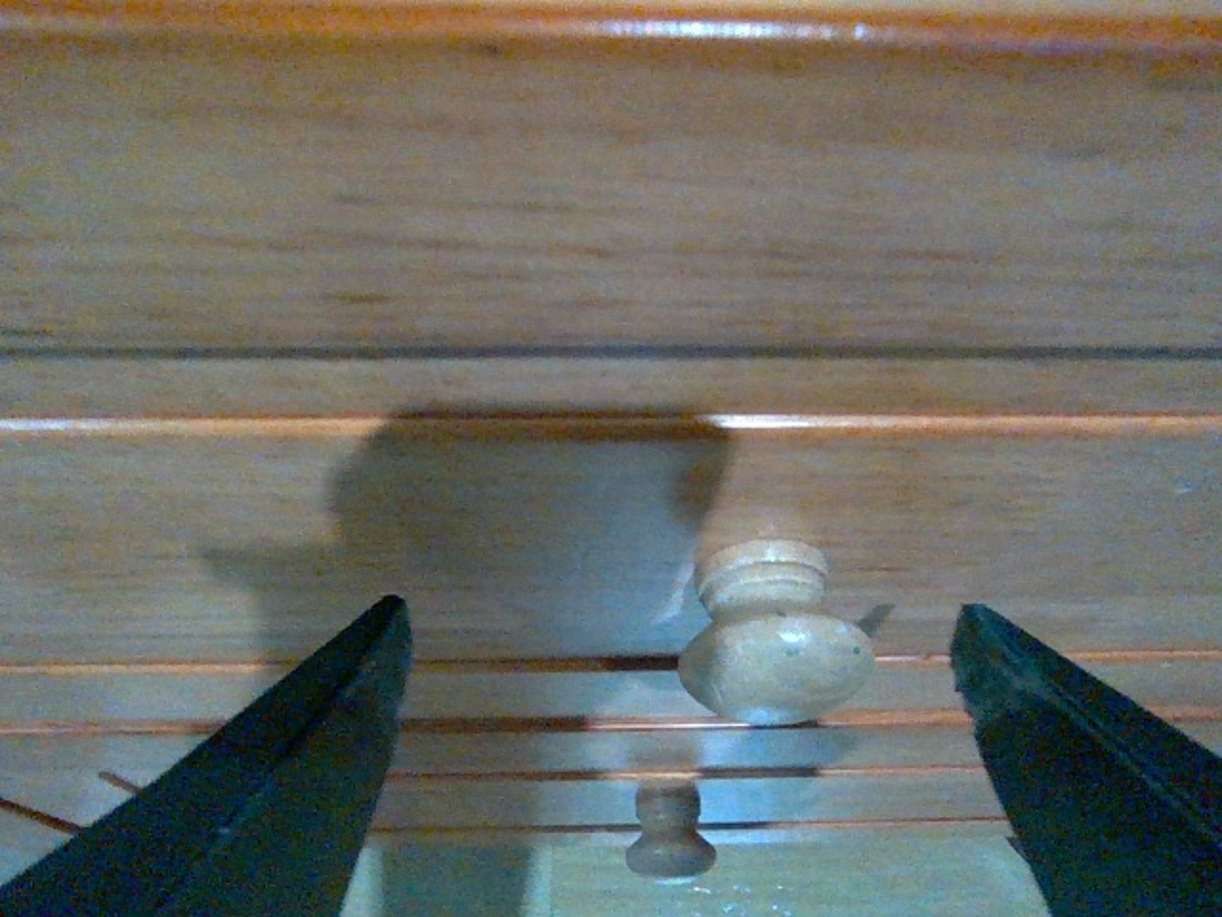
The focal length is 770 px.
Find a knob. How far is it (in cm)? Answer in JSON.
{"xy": [774, 660], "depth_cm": 9.1}
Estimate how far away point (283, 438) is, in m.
0.078
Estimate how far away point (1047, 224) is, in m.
0.058
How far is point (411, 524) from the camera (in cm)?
9.0
